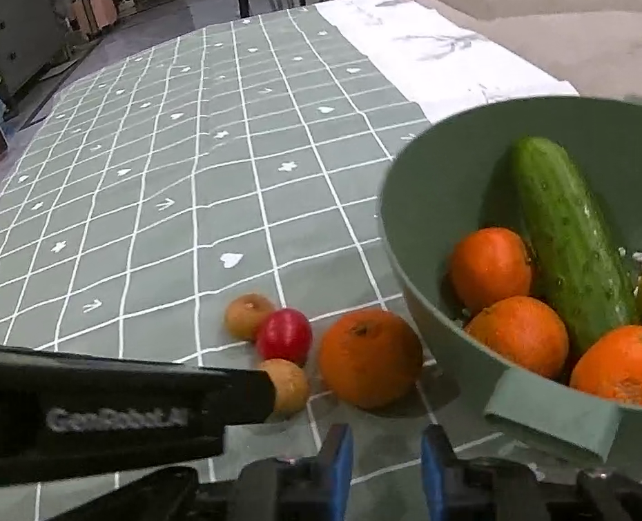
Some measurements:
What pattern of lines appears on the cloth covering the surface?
The cloth has a grid of white lines.

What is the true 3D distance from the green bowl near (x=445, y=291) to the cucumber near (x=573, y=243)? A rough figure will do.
~6 cm

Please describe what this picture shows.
A robotic gripper is positioned near several small round items and an orange fruit on a patterned cloth, beside a green container holding more orange fruits and a long green vegetable.

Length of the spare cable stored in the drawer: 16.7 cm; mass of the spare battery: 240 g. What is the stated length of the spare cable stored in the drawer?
16.7 cm

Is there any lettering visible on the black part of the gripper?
Yes, there is.

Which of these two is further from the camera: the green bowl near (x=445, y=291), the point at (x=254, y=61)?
The point at (x=254, y=61)

